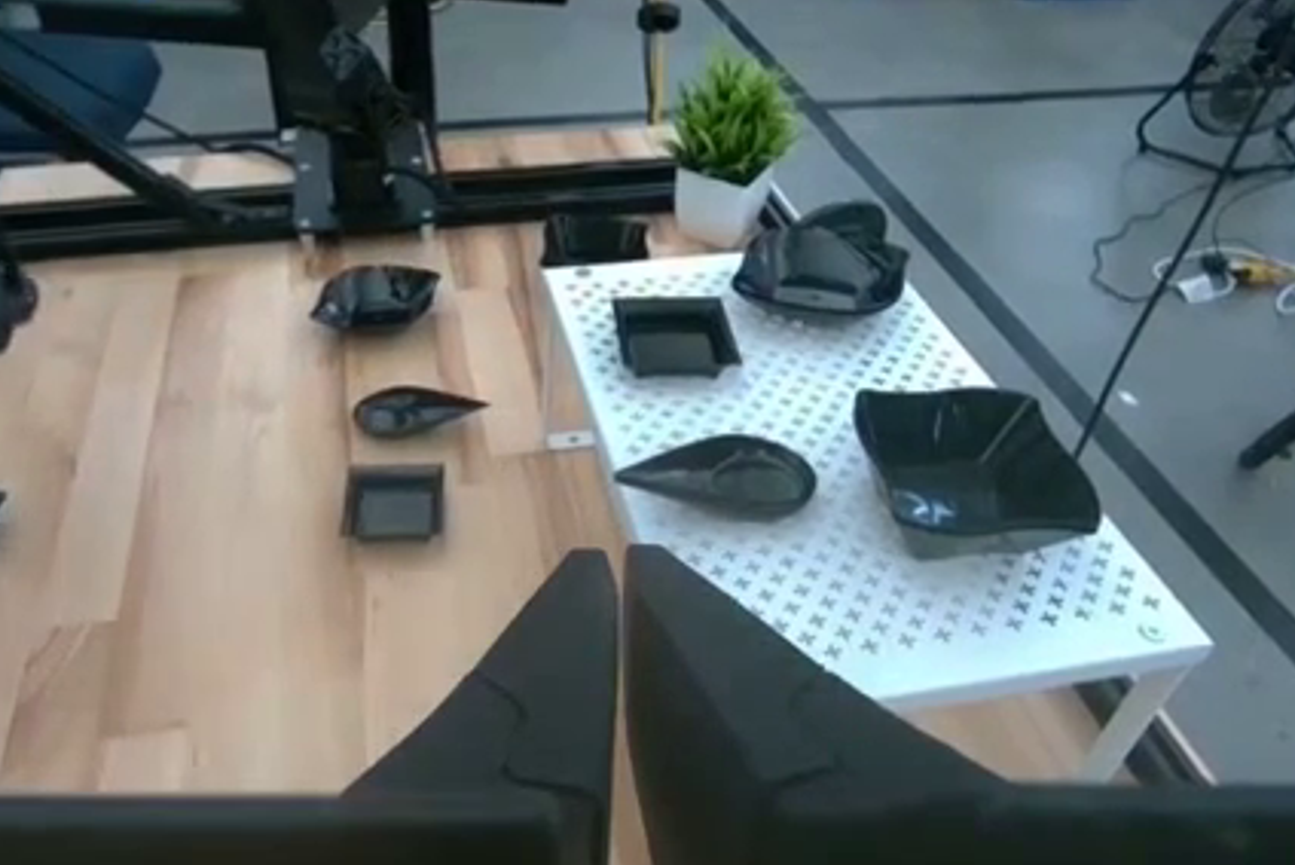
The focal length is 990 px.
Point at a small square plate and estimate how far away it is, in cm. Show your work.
Pixel: (395, 493)
Opposite edges: (346, 502), (441, 502)
Span in the image = 441 - 346 = 95 px
Actual span ≈ 6.0 cm
Distance = focal length * actual span / span in the image = 990 * 6.0 / 95 = 62.5 cm
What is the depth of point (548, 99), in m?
3.052
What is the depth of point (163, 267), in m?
0.851
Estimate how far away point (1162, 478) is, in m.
1.998
